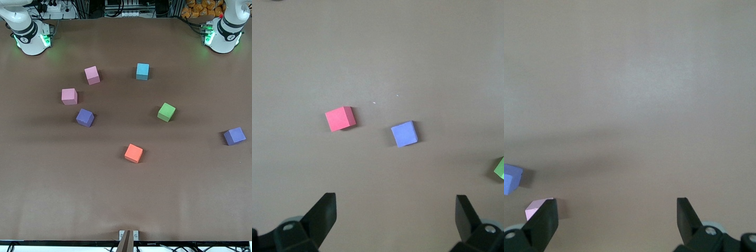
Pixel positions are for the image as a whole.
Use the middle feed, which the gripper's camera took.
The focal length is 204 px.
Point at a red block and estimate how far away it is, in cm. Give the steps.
Location: (340, 118)
Edges: (328, 122), (352, 114)
Apparent span = √((352 - 328)² + (122 - 114)²) = 25 px
Real span ≈ 7.5 cm
Distance from the camera = focal length · real span / apparent span = 204 · 7.5 / 25 = 61.2 cm
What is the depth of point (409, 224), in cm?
67.5
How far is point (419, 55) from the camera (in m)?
0.621
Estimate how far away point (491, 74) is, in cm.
61.2
